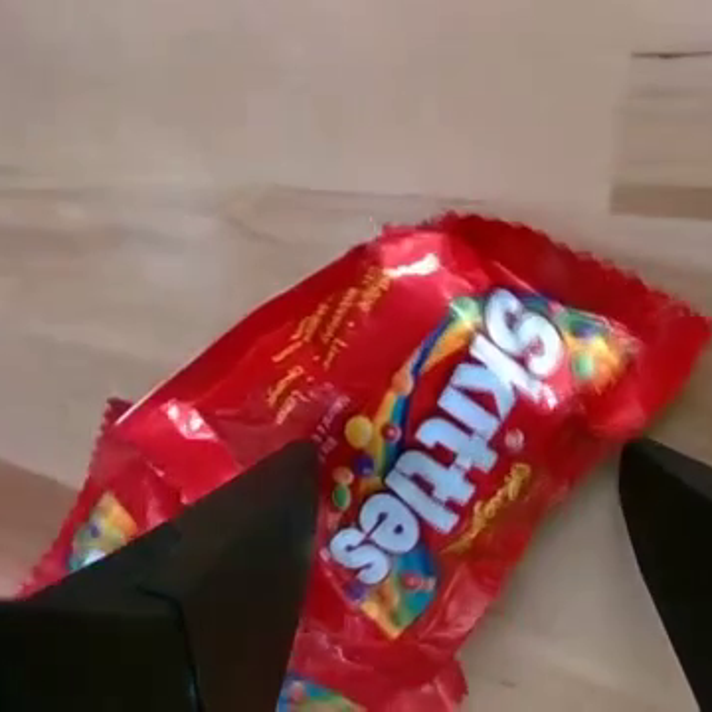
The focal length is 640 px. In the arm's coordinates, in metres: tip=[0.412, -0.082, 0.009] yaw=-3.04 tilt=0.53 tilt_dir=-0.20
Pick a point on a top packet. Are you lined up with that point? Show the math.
Top packet: pixel (434, 445)
Where the gripper would land: (480, 464)
Offset right in the image ≈ -0.004 m
Offset up in the image ≈ 0.005 m
Image right, in the arm's axes = (cos(yaw), sin(yaw)) = (cos(-3.04), sin(-3.04)) = (-0.995, -0.101)
Image up, in the arm's axes = (-sin(yaw), cos(yaw)) = (0.101, -0.995)
Move = offset right × image right + offset up × image up = -0.004 × (-0.995, -0.101) + 0.005 × (0.101, -0.995) = (0.004, -0.005) m
Goal = tip + move = (0.412, -0.082) + (0.004, -0.005) = (0.416, -0.087) m
Distance to move = √(0.004² + (-0.005)²) = 0.006 m
Lined up (within 0.02 m)? 0.006 < 0.02, so yes
